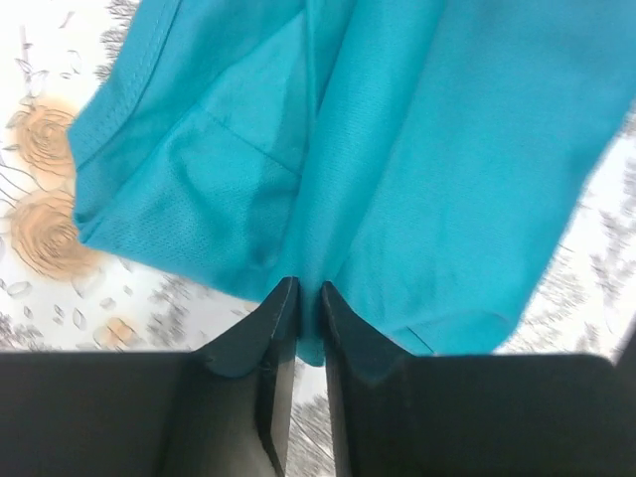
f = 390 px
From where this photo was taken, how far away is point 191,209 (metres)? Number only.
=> 0.167
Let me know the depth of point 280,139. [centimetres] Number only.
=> 17.3
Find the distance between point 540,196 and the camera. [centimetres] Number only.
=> 21.1
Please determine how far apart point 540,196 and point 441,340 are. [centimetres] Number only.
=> 9.5
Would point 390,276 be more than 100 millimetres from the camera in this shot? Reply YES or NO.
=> YES
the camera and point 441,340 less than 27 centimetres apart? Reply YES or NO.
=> YES
